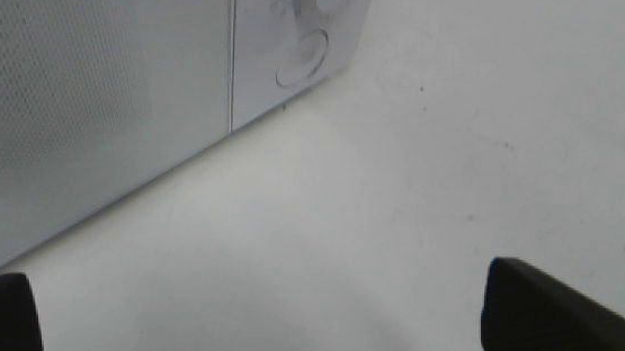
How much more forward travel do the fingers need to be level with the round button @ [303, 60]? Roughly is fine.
Looks like 20 cm.
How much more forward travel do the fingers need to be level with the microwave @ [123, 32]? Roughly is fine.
Looks like 11 cm.
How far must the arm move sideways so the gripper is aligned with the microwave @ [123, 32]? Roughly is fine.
5 cm left, roughly.
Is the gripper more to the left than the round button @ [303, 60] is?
Yes.
